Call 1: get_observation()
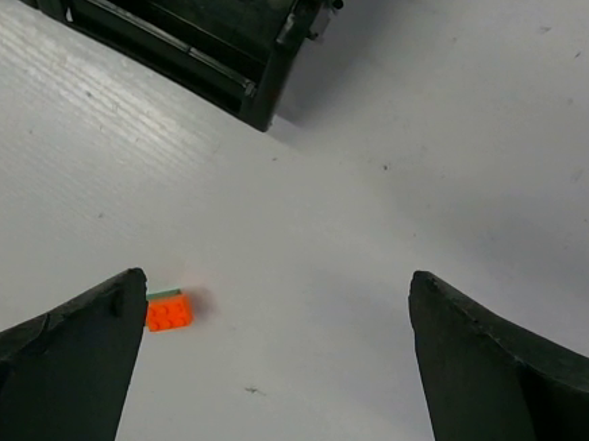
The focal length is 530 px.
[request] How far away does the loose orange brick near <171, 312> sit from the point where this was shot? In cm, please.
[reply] 29.5 centimetres
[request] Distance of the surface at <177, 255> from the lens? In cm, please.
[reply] 30.4 centimetres
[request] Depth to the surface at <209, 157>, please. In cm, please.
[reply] 28.7 centimetres
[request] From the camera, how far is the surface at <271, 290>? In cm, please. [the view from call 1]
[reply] 30.4 centimetres
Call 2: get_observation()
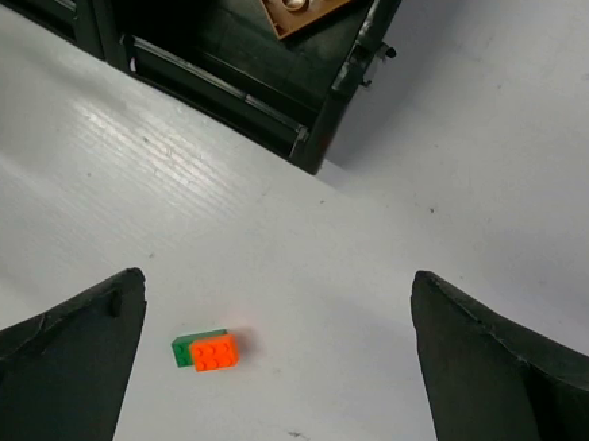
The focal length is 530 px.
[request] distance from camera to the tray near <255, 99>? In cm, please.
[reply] 24.5 centimetres
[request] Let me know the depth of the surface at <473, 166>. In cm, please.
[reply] 27.3 centimetres
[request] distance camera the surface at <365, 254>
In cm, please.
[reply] 29.1 centimetres
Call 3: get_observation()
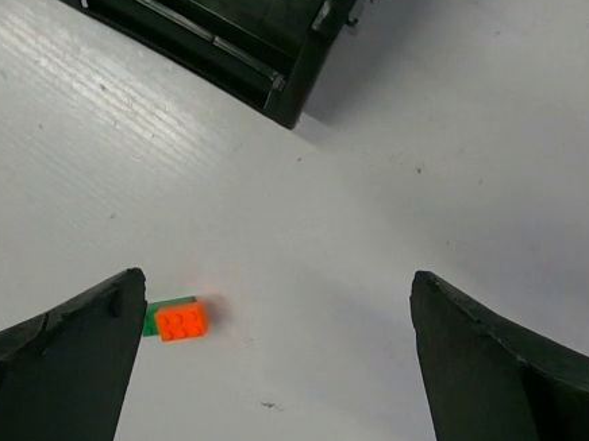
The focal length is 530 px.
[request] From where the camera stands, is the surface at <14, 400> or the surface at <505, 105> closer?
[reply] the surface at <14, 400>
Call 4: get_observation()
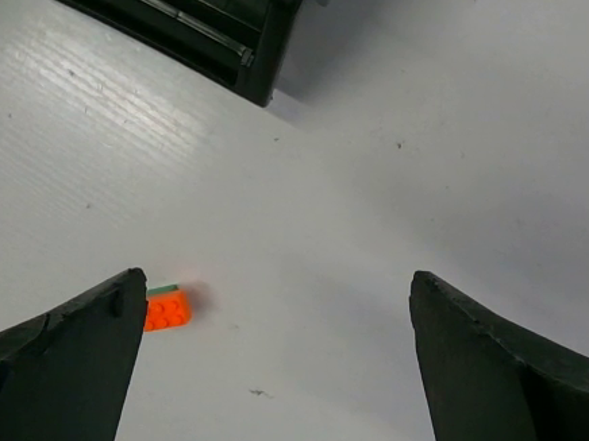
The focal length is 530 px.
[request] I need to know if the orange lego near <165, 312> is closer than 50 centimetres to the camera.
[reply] yes
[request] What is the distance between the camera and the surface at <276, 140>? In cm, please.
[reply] 25.7 centimetres
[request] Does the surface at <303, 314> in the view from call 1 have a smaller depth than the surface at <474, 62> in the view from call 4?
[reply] no
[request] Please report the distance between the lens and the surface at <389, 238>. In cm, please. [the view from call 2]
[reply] 28.7 centimetres
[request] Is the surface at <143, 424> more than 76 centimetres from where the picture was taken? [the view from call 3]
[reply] no
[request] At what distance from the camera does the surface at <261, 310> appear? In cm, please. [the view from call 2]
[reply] 30.8 centimetres
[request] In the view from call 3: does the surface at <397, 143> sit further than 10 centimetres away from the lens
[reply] yes
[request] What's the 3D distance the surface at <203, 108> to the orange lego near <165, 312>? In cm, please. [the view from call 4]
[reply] 10.4 centimetres
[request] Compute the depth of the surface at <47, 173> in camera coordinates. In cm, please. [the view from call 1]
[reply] 30.0 centimetres
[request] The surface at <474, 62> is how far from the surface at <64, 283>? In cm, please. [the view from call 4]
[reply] 24.0 centimetres
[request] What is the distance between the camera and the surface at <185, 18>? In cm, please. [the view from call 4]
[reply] 20.5 centimetres
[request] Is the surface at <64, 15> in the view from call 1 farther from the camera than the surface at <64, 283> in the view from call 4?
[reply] no
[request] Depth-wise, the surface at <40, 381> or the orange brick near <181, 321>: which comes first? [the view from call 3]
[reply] the surface at <40, 381>
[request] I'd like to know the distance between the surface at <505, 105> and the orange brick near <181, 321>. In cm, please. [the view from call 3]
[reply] 19.1 centimetres
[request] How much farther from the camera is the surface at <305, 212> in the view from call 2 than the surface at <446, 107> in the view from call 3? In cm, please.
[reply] 4.4 centimetres
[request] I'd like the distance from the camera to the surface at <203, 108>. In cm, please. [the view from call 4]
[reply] 25.6 centimetres
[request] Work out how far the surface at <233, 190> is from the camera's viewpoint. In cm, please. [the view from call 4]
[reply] 26.6 centimetres
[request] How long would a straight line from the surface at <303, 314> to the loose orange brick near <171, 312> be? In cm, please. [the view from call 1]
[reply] 7.4 centimetres
